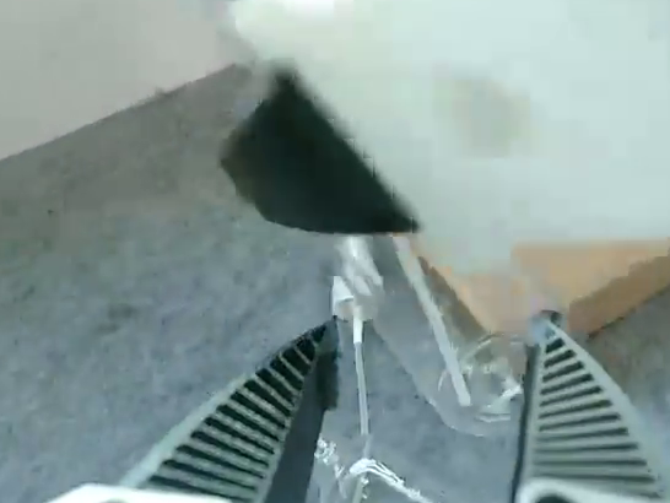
Operator: Not the pixel distance, the real one: how far is the spot at (x=230, y=65) from the spot at (x=426, y=471)?
(1) 34.3 cm (2) 61.8 cm
Robot: 1
Operator: what is distance of the spot at (x=426, y=471) to the camera
(1) 86.9 cm (2) 43.4 cm (3) 21.7 cm
Robot: 3
Operator: What's the z-distance of the spot at (x=230, y=65) from the camera?
(1) 44.0 cm (2) 24.4 cm
Robot: 1
Operator: So how far away from us is the spot at (x=276, y=296) in this picture?
(1) 12.9 cm (2) 19.4 cm (3) 8.6 cm (4) 29.0 cm
Robot: 4
Operator: Which is the more faraway one, the spot at (x=26, y=91) or the spot at (x=129, y=455)?
(1) the spot at (x=129, y=455) (2) the spot at (x=26, y=91)
Robot: 2
Operator: Say whether the spot at (x=290, y=443) sits closer to the lens than the spot at (x=79, y=448) does.
(1) No (2) Yes
Robot: 2
Operator: Say how far the spot at (x=290, y=443) is from the spot at (x=276, y=296).
(1) 19.2 cm (2) 6.4 cm (3) 11.1 cm
Robot: 1
